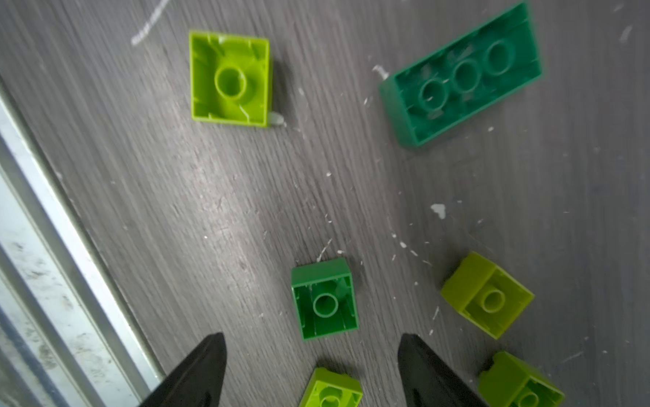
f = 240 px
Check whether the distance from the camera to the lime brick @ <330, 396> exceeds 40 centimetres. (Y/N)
N
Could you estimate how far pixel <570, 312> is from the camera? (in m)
0.172 metres
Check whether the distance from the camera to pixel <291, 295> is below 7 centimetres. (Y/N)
N
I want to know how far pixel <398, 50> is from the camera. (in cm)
12.7 centimetres
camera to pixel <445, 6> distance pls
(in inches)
4.9 inches
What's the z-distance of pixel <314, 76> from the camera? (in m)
0.126 metres
